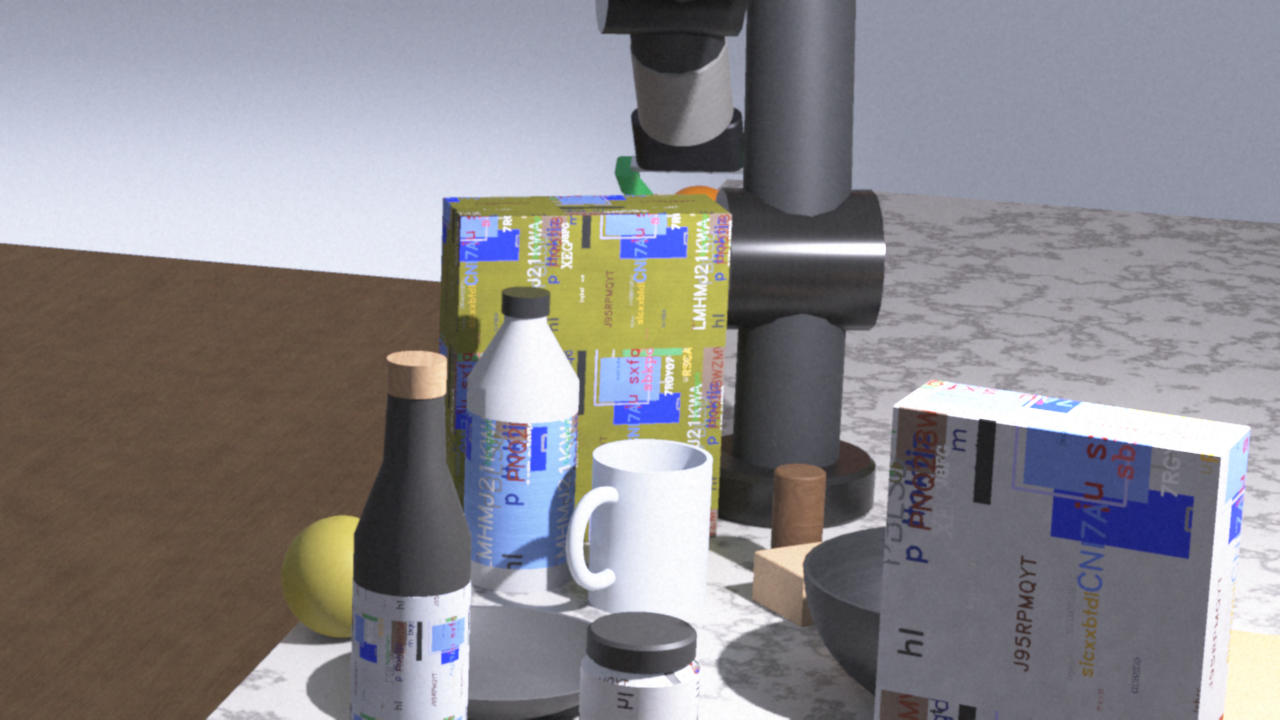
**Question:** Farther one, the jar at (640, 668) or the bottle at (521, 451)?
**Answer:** the bottle

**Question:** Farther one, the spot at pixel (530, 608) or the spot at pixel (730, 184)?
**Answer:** the spot at pixel (730, 184)

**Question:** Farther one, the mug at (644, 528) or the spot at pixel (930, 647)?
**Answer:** the mug at (644, 528)

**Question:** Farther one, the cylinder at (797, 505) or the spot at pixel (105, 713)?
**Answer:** the spot at pixel (105, 713)

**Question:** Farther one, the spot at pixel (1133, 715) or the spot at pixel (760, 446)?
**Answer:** the spot at pixel (760, 446)

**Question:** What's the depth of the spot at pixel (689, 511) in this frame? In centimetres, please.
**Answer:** 195 cm

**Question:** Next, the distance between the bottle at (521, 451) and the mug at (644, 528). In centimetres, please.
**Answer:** 9 cm

